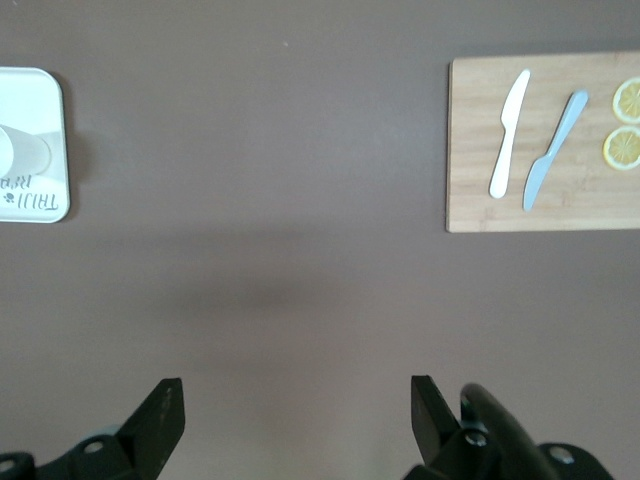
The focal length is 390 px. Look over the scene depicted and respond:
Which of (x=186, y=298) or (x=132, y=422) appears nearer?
(x=132, y=422)

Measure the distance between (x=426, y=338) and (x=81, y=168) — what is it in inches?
22.94

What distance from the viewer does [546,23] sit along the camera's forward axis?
1.718 ft

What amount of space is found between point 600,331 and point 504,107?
373mm

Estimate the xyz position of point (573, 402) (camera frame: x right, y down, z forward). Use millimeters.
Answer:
(400, 256, 609)

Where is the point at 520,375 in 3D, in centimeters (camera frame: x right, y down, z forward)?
(31.3, 21.1, 60.5)

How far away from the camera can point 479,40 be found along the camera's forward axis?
1.737 feet

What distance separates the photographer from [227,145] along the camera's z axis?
0.561 metres

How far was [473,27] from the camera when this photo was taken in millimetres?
527

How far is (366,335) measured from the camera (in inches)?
23.66

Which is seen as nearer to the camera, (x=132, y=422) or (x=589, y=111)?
(x=132, y=422)

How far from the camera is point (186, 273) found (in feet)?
1.946

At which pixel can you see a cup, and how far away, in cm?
(20, 150), 50.4 cm

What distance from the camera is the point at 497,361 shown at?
1.975 feet

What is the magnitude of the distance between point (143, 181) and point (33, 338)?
31.9 cm

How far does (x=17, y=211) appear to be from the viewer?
1.909 feet

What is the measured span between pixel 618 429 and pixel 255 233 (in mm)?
655
